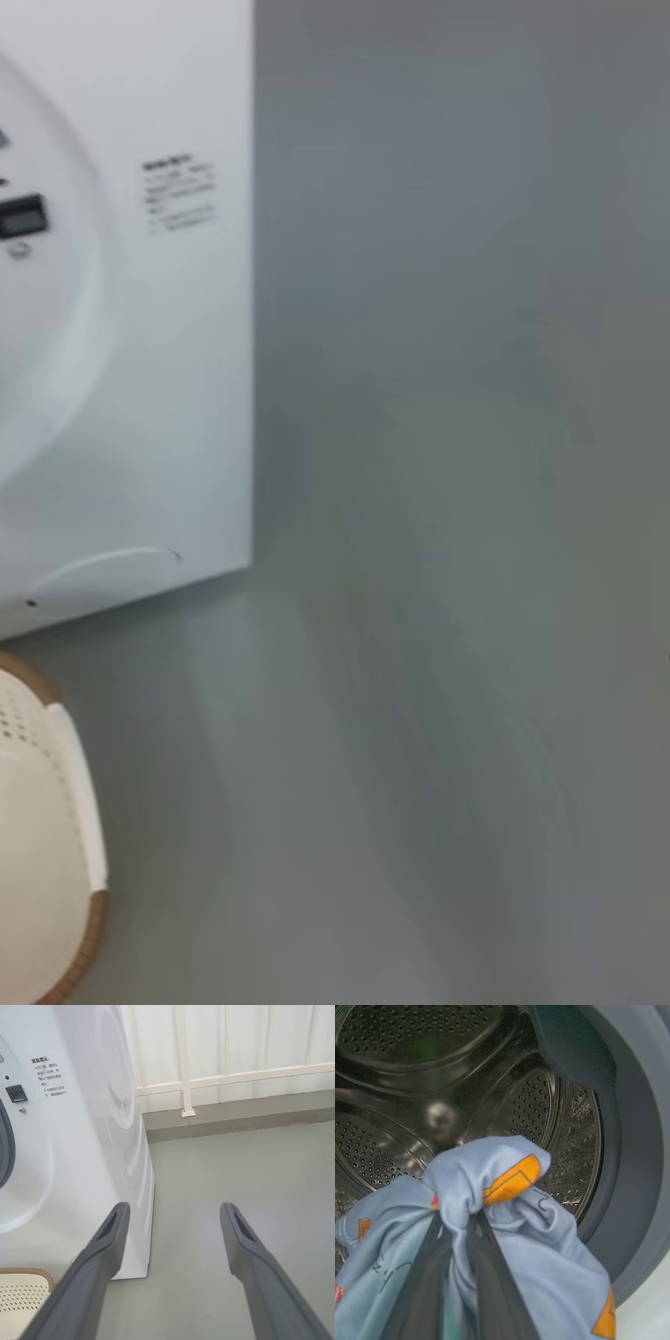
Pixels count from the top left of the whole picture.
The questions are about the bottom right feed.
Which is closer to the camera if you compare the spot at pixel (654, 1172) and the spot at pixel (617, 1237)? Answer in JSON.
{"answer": "spot at pixel (654, 1172)"}

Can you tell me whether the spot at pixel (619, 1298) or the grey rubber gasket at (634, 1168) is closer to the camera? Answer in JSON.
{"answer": "grey rubber gasket at (634, 1168)"}

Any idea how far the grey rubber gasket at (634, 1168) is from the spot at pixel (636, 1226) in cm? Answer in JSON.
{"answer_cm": 4}

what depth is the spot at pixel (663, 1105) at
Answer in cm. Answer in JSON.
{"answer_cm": 12}

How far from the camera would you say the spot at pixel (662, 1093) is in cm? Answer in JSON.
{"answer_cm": 11}

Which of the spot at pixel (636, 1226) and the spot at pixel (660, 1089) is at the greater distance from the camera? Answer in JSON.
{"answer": "spot at pixel (636, 1226)"}

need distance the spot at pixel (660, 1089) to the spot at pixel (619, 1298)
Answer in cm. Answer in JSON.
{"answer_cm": 15}

